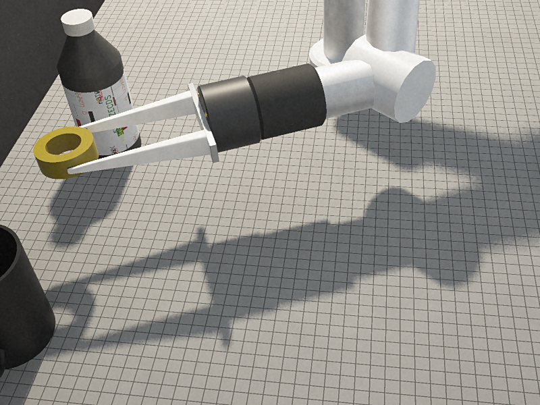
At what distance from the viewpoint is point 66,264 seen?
25.59 inches

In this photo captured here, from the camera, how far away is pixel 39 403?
0.545 m

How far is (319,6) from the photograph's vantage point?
979mm

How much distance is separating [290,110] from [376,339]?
21.4 cm

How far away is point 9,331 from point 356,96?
36.1 cm

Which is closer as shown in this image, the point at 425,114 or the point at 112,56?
the point at 112,56

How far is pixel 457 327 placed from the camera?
575 mm

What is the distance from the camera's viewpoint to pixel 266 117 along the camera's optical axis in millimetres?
600

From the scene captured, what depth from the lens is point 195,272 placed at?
634 millimetres

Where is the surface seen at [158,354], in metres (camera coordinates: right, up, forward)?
(-0.095, -0.130, 0.572)

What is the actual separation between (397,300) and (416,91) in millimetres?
194

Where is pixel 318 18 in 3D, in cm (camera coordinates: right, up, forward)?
(6.9, 26.1, 95.4)

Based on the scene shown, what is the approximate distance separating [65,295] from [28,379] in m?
0.087

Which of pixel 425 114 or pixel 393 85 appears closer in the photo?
pixel 393 85

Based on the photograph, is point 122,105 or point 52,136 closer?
point 52,136

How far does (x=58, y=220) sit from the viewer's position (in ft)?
2.274

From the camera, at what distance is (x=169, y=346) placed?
0.577 metres
